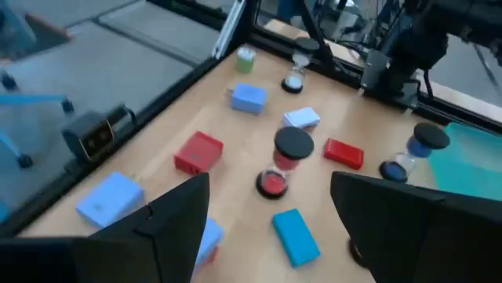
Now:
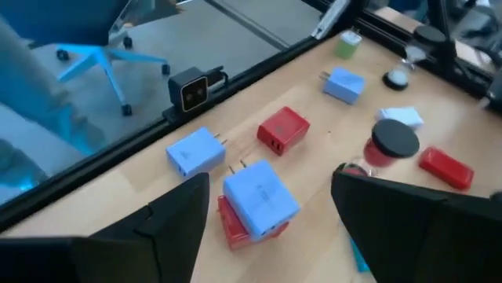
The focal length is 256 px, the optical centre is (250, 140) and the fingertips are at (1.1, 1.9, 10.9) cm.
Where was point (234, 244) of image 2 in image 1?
out of view
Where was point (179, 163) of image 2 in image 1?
[92, 218]
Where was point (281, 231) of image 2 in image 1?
[214, 256]
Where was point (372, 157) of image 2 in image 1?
[281, 163]
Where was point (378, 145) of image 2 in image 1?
[282, 152]
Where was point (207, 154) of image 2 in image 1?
[123, 199]
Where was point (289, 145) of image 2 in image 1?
[207, 168]
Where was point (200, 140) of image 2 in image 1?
[112, 186]
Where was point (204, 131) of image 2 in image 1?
[115, 175]
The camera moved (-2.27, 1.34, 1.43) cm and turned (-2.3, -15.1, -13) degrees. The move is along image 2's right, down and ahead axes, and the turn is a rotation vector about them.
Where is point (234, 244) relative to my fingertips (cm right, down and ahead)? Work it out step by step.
Same point in image 1: out of view, so can't triangulate
Depth: about 24.4 cm
Right of the camera = (x - centre x) * depth / focal length = (234 - 250) * 24.4 / 256 = -1.5 cm
Down from the camera = (y - centre y) * depth / focal length = (244 - 140) * 24.4 / 256 = 9.9 cm
Offset = (right, down, depth) - fingertips = (-1.5, 9.9, 24.4) - (1.1, 1.9, 10.9) = (-2.6, 8.0, 13.5) cm
Between the fingers? no
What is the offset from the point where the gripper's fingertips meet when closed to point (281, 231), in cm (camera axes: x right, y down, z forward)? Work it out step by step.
Same point in image 1: (214, 256)
Lens distortion: small
Without the rotation = (214, 256) rotated by (2.3, 15.1, 13) degrees = (258, 239)
Shift in x = 258 - 281 = -23 px
Pixels from centre = 258 - 250 = 8 px
Depth = (focal length * move right - pixels from centre * move ahead) / shift = (256 * (-2.27) - 8 * 1.43) / (-23) = (-581.12 - 11.44) / (-23) = -592.56 / (-23) = 25.8 cm
Right of the camera = (x - centre x) * depth / focal length = (281 - 250) * 25.8 / 256 = 3.1 cm
Down from the camera = (y - centre y) * depth / focal length = (231 - 140) * 25.8 / 256 = 9.2 cm
Offset = (right, down, depth) - fingertips = (3.1, 9.2, 25.8) - (1.1, 1.9, 10.9) = (2.0, 7.3, 14.9) cm
Between the fingers? no
